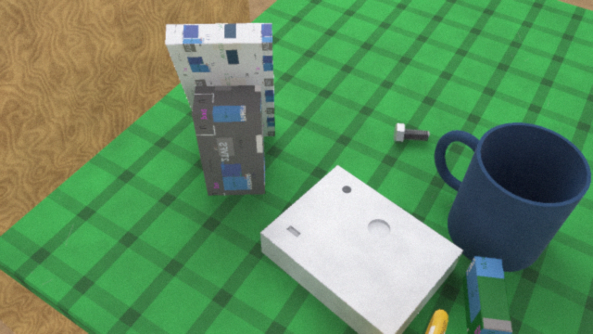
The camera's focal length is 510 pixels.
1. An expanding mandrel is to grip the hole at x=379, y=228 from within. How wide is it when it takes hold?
2 centimeters
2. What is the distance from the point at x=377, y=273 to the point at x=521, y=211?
12 centimeters
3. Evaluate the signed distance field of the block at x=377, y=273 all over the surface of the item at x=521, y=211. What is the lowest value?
2 centimeters
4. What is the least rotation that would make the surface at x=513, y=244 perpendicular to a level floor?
0 deg
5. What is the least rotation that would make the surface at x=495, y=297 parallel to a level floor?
0 deg
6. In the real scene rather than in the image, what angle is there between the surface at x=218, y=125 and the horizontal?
90 deg
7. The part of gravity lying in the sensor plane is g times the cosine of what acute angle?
50 deg
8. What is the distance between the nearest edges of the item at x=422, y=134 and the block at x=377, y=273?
8 centimeters
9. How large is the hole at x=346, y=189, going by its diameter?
1 centimeter
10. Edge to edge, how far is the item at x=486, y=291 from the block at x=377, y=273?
1 centimeter
